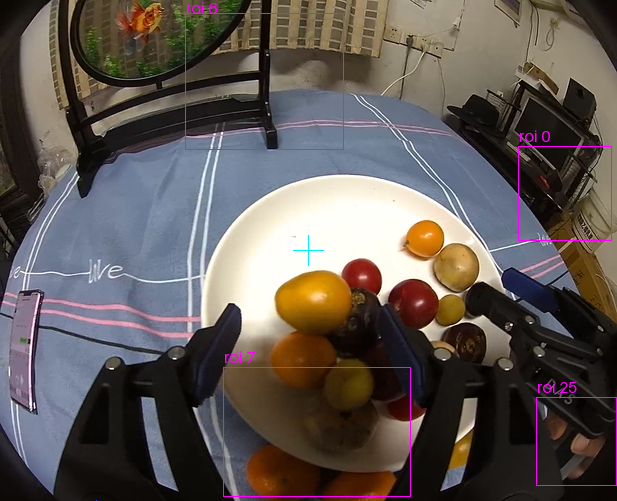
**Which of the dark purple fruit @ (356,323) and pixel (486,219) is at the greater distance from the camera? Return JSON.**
{"value": "pixel (486,219)"}

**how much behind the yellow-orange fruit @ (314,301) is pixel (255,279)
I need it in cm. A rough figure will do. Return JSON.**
{"value_cm": 7}

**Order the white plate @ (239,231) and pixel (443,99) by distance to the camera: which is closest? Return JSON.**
{"value": "white plate @ (239,231)"}

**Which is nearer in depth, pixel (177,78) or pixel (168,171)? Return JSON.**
{"value": "pixel (168,171)"}

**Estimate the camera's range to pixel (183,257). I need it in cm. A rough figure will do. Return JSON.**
{"value_cm": 20}

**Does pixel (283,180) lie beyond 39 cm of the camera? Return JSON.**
{"value": false}

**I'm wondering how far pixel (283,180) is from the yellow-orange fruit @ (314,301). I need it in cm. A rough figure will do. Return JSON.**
{"value_cm": 20}

